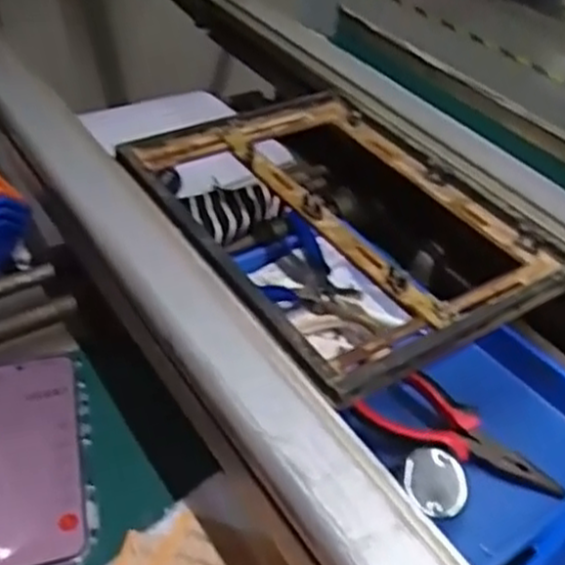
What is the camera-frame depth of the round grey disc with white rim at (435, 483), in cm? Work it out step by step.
Edges: (434, 447), (434, 519)
Actual size parallel to the image plane ≈ 4.3 cm
Apparent size = 519 - 447 = 72 px
Focal length ≈ 750 px
Distance = focal length * actual size / apparent size = 750 * 4.3 / 72 = 44.8 cm
